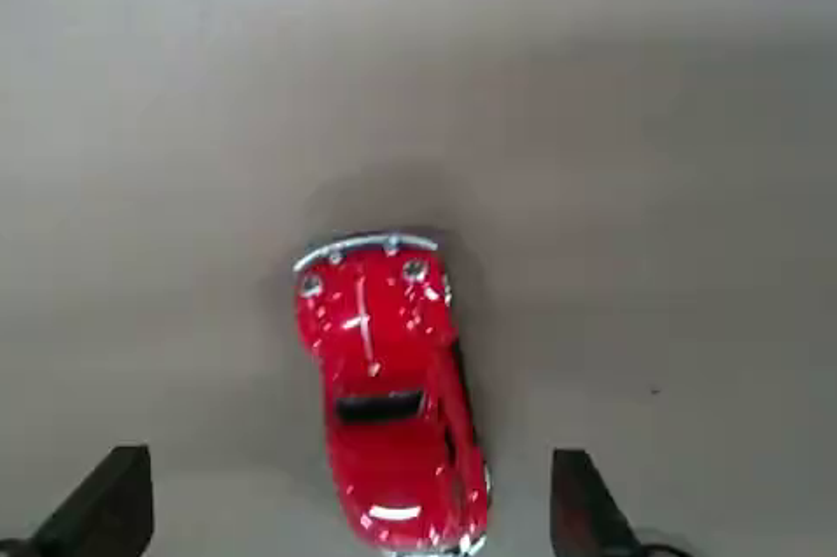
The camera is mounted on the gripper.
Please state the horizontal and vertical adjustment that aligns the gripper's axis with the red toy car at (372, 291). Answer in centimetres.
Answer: right 0.2 / up 3.1
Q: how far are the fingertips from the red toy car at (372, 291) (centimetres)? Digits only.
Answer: 5.1
